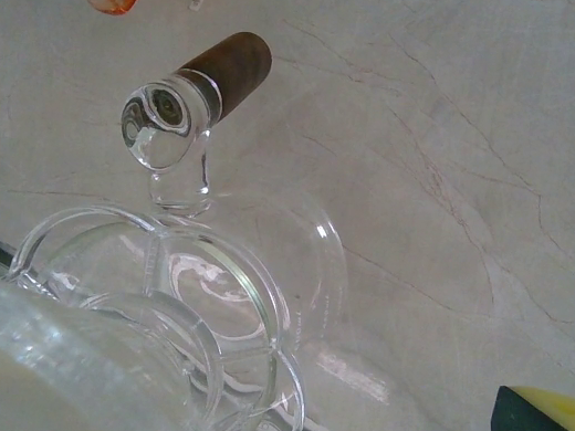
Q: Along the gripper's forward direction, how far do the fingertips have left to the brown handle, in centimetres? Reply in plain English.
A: The axial distance from the jaws to the brown handle is 9.9 cm.
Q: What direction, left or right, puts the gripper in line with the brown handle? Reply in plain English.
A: To grasp the brown handle, the jaws have to slide left.
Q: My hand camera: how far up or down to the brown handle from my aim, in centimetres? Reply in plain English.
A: In the tool frame, the up-or-down offset from the tool line to the brown handle is 6.3 cm up.
